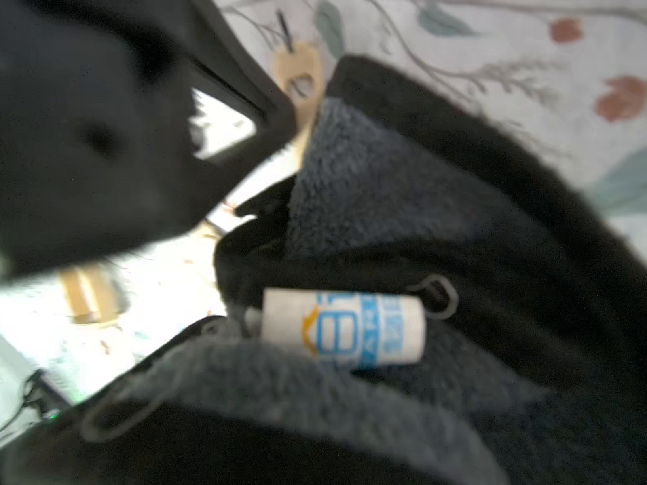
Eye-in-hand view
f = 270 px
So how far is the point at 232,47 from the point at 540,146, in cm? about 10.2 centimetres
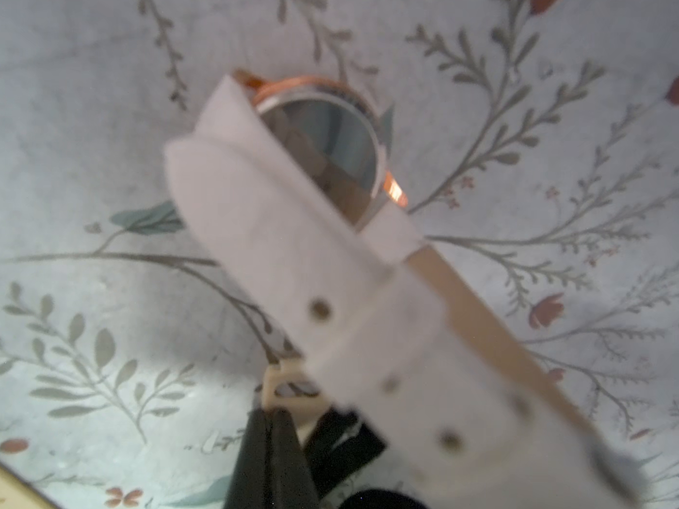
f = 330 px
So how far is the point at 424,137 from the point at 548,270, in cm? about 5.5 centimetres
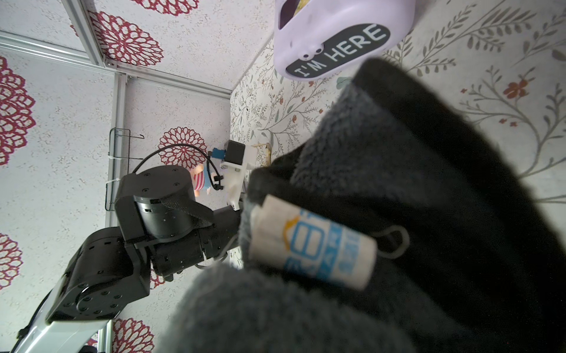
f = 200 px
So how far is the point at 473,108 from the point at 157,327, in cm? about 95.9 centimetres
